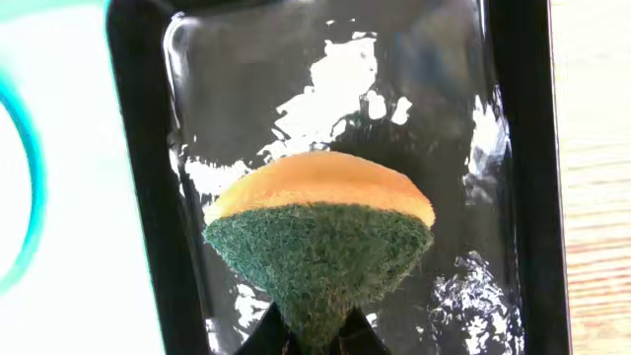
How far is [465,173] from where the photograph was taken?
0.549 feet

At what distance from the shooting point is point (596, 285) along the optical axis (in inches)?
6.66

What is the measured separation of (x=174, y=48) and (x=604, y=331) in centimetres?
27.9

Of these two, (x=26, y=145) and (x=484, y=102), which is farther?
(x=26, y=145)

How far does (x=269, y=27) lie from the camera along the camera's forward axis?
0.170 meters

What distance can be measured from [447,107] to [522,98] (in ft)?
0.109

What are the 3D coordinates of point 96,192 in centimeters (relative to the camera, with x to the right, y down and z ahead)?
(-13.5, 1.0, 19.7)

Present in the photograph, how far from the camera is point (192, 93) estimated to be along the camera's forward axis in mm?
178

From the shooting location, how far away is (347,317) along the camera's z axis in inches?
2.63

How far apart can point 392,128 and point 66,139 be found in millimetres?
197

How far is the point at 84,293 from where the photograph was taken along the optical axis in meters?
0.204

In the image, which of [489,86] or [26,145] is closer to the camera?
[489,86]

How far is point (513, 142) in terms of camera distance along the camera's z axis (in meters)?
0.158

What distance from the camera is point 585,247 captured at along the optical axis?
168mm

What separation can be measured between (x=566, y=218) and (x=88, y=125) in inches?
10.95

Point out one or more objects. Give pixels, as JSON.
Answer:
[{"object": "sponge", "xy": [320, 246]}]

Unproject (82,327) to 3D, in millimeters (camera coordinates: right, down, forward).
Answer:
(-150, 99, 206)
